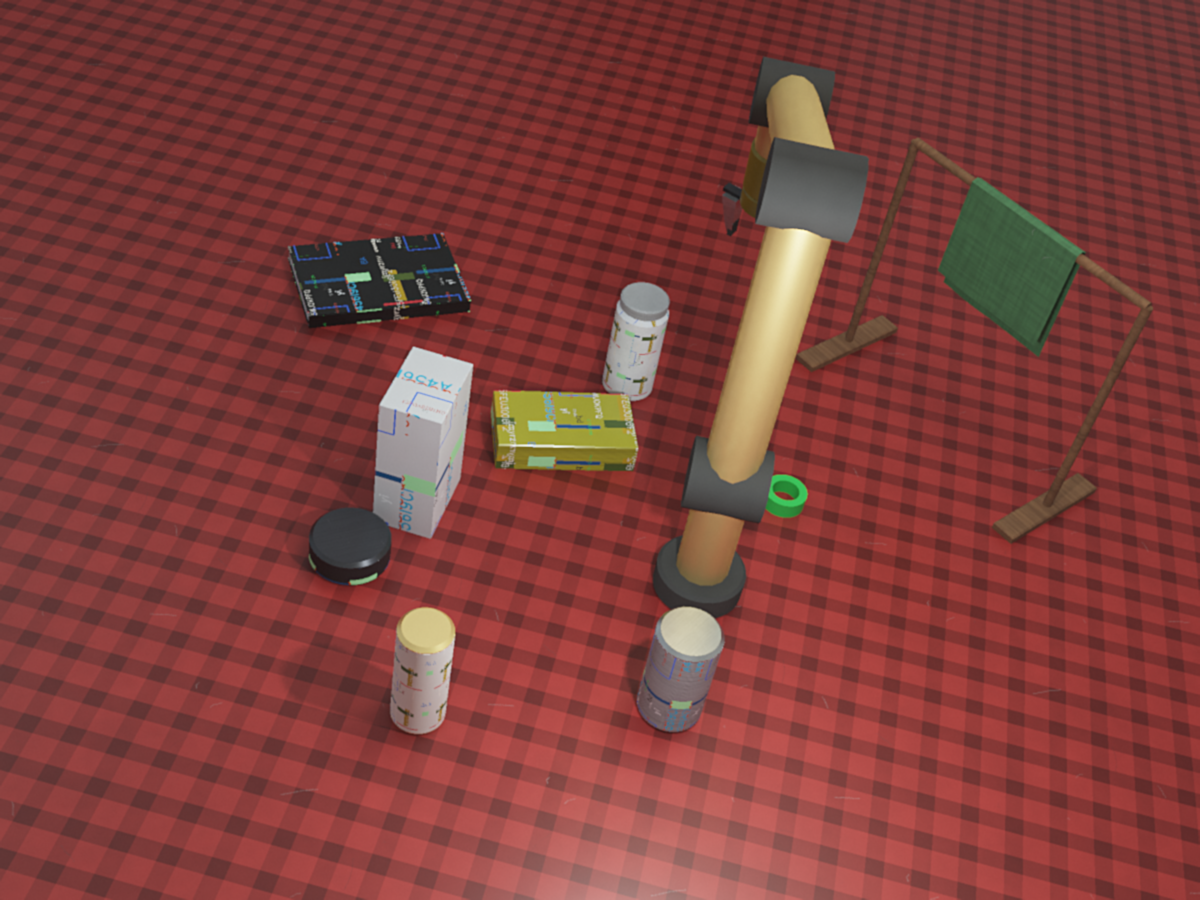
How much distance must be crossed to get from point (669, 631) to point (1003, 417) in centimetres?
69.0

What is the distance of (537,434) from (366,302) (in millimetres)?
310

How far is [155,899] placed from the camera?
4.228ft

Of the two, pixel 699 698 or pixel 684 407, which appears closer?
pixel 699 698

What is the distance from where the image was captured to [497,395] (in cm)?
174.2

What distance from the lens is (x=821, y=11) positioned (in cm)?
260.8

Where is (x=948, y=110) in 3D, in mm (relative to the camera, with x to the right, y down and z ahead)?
(562, -548, 2430)

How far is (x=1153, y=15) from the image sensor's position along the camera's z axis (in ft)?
9.133

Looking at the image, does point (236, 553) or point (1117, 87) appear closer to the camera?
point (236, 553)

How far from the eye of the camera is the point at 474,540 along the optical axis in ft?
5.349

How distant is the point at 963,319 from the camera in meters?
2.038

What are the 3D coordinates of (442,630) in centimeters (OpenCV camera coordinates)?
(-14.3, 16.4, 136.9)

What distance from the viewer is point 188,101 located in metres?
2.140

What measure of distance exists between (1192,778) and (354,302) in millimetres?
1091

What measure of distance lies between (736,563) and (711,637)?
20.2 centimetres

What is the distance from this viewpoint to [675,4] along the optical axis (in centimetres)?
255.0

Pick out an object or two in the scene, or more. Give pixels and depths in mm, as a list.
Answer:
- can (421, 670): 1370 mm

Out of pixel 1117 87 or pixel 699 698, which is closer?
pixel 699 698
